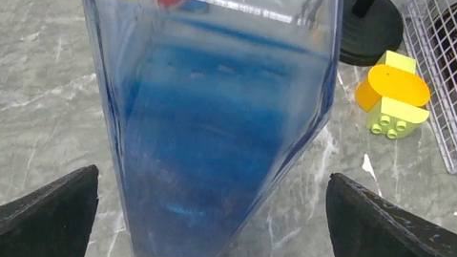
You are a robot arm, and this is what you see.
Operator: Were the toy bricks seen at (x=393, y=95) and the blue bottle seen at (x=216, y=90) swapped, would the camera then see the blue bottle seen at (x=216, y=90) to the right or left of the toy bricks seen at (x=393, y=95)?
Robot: Right.
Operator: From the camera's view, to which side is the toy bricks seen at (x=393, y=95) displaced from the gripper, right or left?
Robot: Right.
